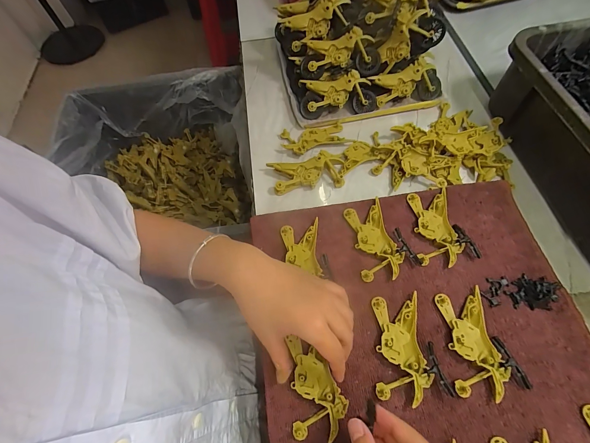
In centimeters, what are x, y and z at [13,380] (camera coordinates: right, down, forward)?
(-13.9, 7.8, 13.8)

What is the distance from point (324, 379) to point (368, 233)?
0.555 feet

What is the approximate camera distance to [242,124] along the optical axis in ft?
1.976

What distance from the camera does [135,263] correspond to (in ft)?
0.827

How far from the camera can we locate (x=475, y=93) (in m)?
0.458

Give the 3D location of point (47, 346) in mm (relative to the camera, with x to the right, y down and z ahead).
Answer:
(-136, 68, 154)

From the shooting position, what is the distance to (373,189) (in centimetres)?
38.5

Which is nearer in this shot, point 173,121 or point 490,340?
point 490,340

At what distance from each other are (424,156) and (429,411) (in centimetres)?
29.7

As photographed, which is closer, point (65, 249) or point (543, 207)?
point (65, 249)

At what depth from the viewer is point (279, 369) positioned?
266 mm

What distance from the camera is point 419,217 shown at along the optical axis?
35.1cm

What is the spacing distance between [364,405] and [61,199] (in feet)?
1.018

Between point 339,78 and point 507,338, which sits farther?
point 339,78

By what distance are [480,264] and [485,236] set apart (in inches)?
1.61

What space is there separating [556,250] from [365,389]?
28.3 cm

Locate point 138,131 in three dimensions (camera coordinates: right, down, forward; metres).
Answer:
(-0.418, -0.242, 0.750)

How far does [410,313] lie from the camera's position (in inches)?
11.91

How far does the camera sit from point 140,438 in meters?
0.177

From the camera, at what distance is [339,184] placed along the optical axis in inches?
15.32

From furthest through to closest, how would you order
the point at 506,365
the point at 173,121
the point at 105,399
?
the point at 173,121, the point at 506,365, the point at 105,399

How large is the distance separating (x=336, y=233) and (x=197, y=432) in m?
0.244

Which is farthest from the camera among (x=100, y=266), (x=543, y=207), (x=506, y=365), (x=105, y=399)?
(x=543, y=207)
